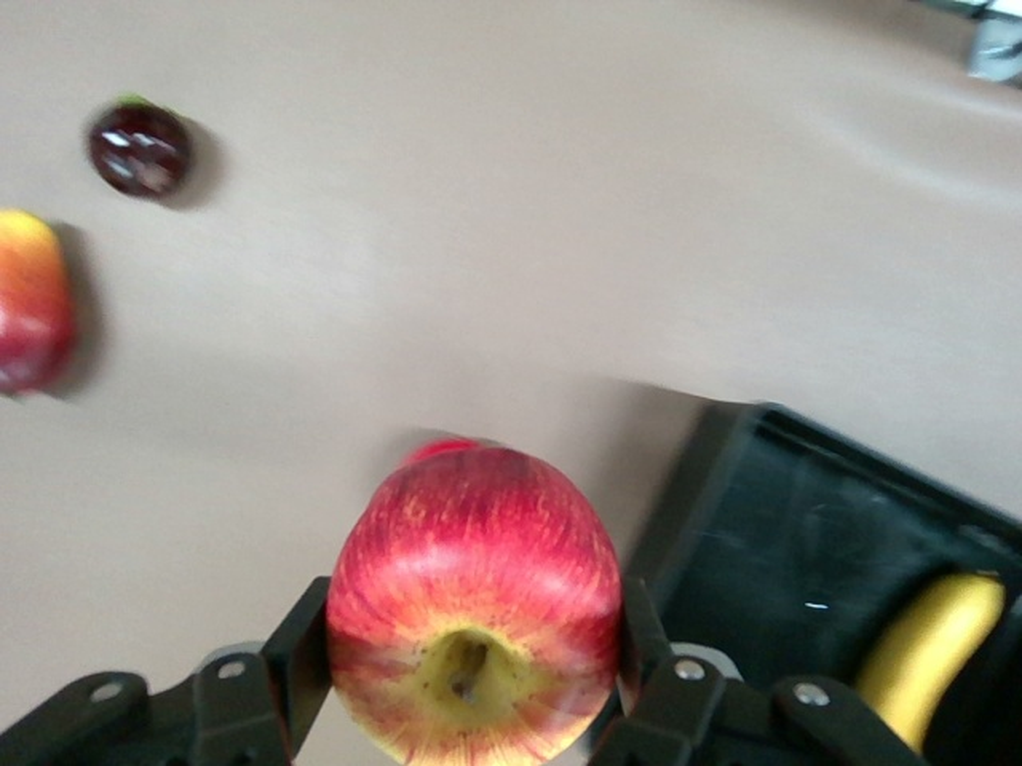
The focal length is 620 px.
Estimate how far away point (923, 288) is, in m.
0.45
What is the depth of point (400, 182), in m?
0.43
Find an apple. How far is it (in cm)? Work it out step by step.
Pixel: (475, 604)
Edge pixels: (328, 601), (620, 601)
Apparent size = 620 - 328 = 292 px
True size: about 6.4 cm
Distance from the camera = focal length * true size / apparent size = 620 * 6.4 / 292 = 13.6 cm
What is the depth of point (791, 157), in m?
0.44
